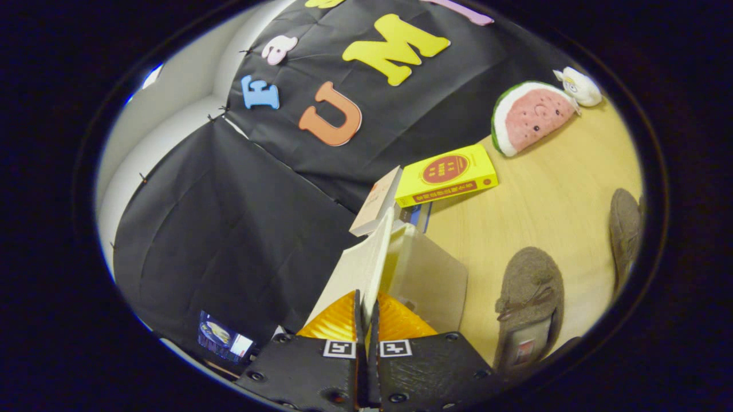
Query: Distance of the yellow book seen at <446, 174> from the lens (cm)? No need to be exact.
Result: Its depth is about 43 cm.
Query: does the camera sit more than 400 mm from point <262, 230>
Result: yes
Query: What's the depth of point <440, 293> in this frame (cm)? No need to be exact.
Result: 19 cm, roughly.
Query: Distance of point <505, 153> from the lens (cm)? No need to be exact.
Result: Approximately 35 cm.
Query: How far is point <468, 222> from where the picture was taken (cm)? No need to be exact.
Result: About 36 cm from the camera.
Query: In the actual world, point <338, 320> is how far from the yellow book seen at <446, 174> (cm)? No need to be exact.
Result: Just about 44 cm.
